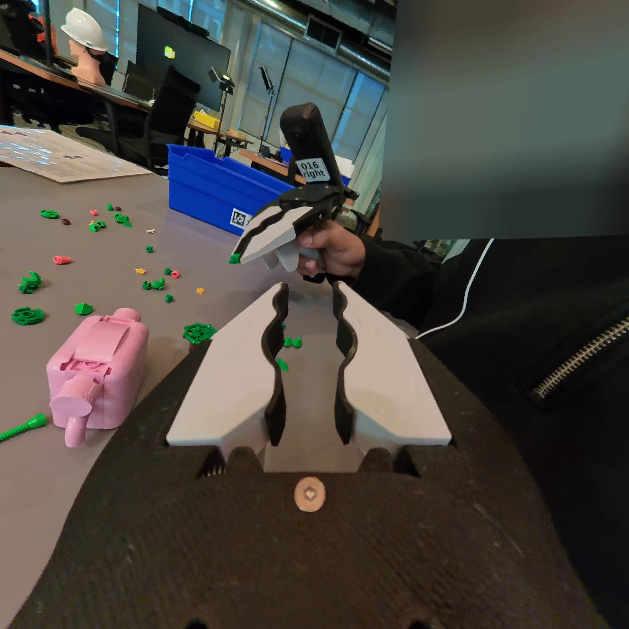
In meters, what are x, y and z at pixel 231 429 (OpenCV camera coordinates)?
(-0.021, 0.028, 0.065)

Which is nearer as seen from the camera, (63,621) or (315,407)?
(63,621)

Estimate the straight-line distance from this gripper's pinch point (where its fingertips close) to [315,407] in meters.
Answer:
0.125

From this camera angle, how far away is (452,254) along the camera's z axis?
392.1cm

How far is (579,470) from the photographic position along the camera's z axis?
5.07 inches

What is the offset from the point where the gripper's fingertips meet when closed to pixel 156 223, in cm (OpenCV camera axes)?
(-24.7, -12.7, 25.9)

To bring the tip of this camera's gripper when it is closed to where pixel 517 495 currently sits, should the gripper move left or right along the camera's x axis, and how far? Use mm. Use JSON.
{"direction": "right", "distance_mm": 41}

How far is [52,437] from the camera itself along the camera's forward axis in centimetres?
14.2

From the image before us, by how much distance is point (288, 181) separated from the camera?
1594 millimetres

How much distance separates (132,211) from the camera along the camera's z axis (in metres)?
0.418

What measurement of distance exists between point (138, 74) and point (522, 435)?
5019 millimetres

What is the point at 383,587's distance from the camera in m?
0.040

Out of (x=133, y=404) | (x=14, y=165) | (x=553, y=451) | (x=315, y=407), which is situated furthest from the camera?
(x=14, y=165)

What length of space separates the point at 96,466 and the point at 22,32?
2.763m

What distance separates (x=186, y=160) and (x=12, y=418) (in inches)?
16.96

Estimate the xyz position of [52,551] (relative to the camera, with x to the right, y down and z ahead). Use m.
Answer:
(-0.109, 0.099, 0.110)

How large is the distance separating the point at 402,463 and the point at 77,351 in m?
0.158

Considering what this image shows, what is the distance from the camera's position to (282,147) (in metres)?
2.257

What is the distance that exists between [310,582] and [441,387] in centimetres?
5.6

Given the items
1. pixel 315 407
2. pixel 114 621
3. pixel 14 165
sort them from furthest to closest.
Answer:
pixel 14 165
pixel 315 407
pixel 114 621

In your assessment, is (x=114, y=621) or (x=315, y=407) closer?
(x=114, y=621)

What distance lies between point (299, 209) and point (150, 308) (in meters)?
0.183

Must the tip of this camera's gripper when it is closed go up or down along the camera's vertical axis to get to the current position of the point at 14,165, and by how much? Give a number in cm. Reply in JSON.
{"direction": "up", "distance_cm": 19.9}

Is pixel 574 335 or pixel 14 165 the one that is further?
pixel 14 165

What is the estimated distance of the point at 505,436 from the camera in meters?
0.064

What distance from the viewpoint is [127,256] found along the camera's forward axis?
308mm

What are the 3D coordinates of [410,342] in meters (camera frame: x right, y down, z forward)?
(0.034, 0.010, 0.094)
